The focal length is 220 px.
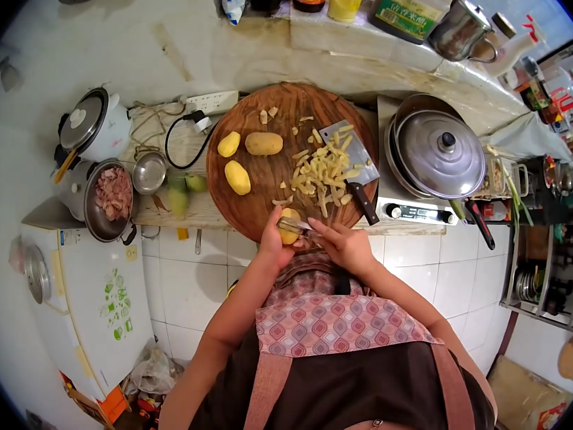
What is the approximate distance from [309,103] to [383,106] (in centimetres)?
23.1

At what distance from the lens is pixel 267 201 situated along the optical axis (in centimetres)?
55.9

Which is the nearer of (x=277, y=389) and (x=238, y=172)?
(x=277, y=389)

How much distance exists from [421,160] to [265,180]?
17.09 inches

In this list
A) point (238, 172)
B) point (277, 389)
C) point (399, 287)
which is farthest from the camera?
point (238, 172)

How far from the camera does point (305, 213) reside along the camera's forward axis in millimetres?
561

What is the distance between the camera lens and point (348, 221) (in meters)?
0.56

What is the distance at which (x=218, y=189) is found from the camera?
0.56 m

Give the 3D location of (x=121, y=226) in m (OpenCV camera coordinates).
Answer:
(-0.551, 0.039, 0.587)

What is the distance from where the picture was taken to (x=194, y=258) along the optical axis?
1.30 metres

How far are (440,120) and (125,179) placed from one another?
1.00m

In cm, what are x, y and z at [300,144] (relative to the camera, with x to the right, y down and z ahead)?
(3.7, -18.8, 56.6)

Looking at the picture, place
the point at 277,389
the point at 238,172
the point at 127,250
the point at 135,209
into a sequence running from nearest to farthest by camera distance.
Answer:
the point at 277,389 → the point at 238,172 → the point at 135,209 → the point at 127,250

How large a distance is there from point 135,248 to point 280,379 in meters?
1.35

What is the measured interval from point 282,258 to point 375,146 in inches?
16.17

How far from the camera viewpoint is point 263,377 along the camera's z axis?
0.542 ft

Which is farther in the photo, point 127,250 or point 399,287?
point 127,250

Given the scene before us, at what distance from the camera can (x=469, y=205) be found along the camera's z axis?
1.536 feet

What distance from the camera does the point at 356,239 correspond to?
0.38 metres

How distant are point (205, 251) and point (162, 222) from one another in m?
0.68

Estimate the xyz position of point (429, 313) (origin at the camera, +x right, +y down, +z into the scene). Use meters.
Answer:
(0.268, 0.188, 0.323)

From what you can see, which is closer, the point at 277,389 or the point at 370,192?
the point at 277,389

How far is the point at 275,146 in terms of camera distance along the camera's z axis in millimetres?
523
